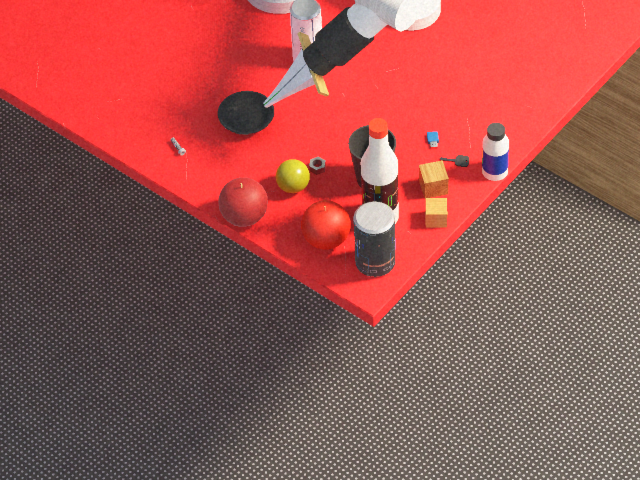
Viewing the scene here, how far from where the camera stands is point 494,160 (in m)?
4.295

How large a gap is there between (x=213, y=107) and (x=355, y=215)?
0.437 metres

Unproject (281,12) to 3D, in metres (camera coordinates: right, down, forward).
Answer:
(-0.068, -0.403, 4.582)

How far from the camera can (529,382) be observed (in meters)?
5.032

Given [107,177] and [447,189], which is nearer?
[447,189]

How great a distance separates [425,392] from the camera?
5.026m

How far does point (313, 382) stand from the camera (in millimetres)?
5050

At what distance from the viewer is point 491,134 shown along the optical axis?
167.69 inches

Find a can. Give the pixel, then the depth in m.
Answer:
(374, 239), 4.138 m

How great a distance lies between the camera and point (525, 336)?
16.733ft

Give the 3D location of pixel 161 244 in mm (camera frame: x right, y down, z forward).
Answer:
(-323, 9, 5275)

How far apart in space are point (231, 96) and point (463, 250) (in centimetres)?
94.7

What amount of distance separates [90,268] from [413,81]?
1.041 metres

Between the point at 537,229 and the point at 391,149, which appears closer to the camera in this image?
the point at 391,149

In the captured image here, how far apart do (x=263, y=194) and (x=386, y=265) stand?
0.787ft

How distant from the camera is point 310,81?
13.993 feet

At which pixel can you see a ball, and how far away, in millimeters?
[292, 176], 4293 millimeters

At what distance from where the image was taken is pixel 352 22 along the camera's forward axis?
419.2cm
